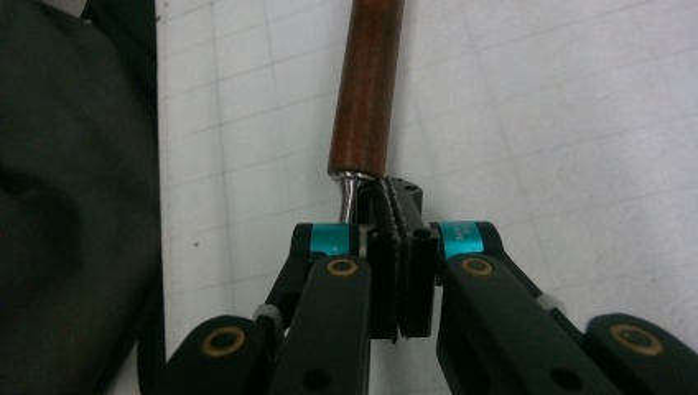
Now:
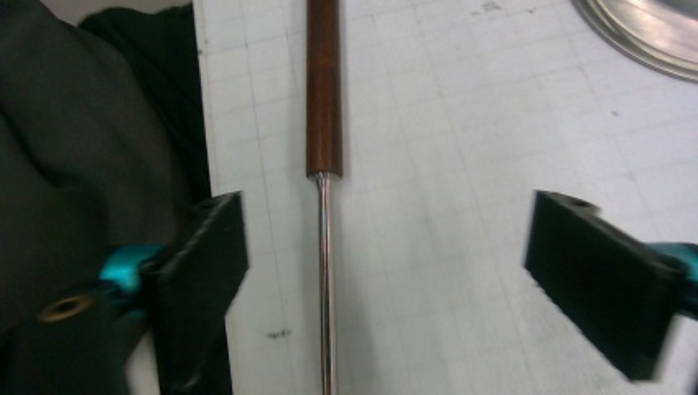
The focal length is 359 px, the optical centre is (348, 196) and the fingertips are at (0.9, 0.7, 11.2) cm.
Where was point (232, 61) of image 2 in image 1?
[194, 26]
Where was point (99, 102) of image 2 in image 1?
[75, 94]
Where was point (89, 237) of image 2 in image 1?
[53, 250]
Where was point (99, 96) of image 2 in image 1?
[76, 86]
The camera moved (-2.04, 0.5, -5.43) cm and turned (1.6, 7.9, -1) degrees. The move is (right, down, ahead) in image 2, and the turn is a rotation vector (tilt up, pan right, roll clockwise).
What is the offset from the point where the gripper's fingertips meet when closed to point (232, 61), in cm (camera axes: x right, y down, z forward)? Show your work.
In image 1: (194, 26)
Lens distortion: small
Corrected for the turn = (194, 26) rotated by (-1.6, -7.9, 1) degrees = (137, 23)
Shift in x = 137 - 232 = -95 px
Pixels from centre = 137 - 348 = -211 px
Depth = (focal length * move right - pixels from centre * move ahead) / shift = (359 * (-2.04) - (-211) * (-5.43)) / (-95) = (-732.36 - 1145.73) / (-95) = -1878.09 / (-95) = 19.8 cm
Right of the camera = (x - centre x) * depth / focal length = (232 - 348) * 19.8 / 359 = -6.4 cm
Down from the camera = (y - centre y) * depth / focal length = (61 - 196) * 19.8 / 359 = -7.4 cm
Offset = (right, down, depth) - fingertips = (-6.4, -7.4, 19.8) - (0.9, 0.7, 11.2) = (-7.3, -8.1, 8.6) cm
If I closed now, would that point be between the fingertips? no
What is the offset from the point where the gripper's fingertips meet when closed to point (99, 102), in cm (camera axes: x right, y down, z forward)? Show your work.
In image 1: (75, 94)
Lens distortion: small
Corrected for the turn = (75, 94) rotated by (-1.6, -7.9, 1) degrees = (-8, 87)
Shift in x = -8 - 99 = -107 px
Pixels from centre = -8 - 348 = -356 px
Depth = (focal length * move right - pixels from centre * move ahead) / shift = (359 * (-2.04) - (-356) * (-5.43)) / (-107) = (-732.36 - 1933.08) / (-107) = -2665.44 / (-107) = 24.9 cm
Right of the camera ≈ -17.5 cm
Down from the camera ≈ -6.6 cm
Offset = (right, down, depth) - fingertips = (-17.5, -6.6, 24.9) - (0.9, 0.7, 11.2) = (-18.4, -7.3, 13.7) cm
If I closed now, would that point be between the fingertips? no
